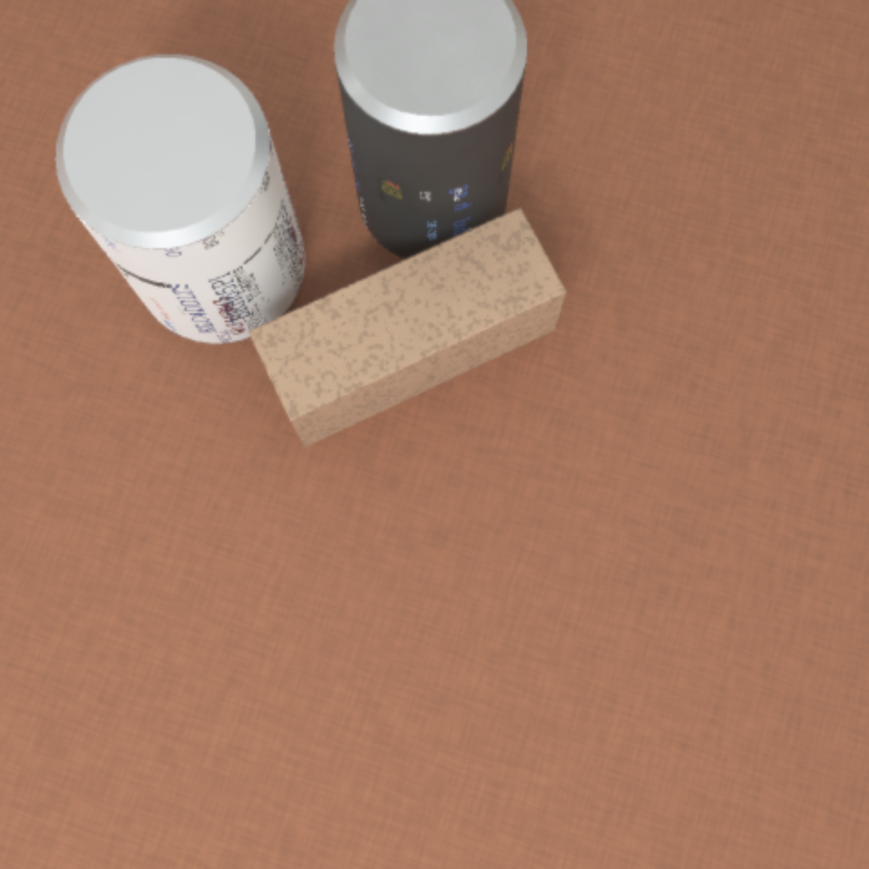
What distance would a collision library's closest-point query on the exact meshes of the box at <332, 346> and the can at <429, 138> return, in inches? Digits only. 0.2
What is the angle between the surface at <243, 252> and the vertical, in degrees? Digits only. 0
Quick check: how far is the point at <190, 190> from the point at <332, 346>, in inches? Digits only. 3.3
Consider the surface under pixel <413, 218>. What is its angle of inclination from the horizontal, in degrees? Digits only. 90
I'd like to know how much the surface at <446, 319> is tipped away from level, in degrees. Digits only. 0
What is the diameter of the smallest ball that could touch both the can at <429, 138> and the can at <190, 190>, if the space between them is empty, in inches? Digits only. 1.1
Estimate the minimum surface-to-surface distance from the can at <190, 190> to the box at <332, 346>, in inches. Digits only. 0.5
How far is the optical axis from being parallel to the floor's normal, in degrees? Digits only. 13
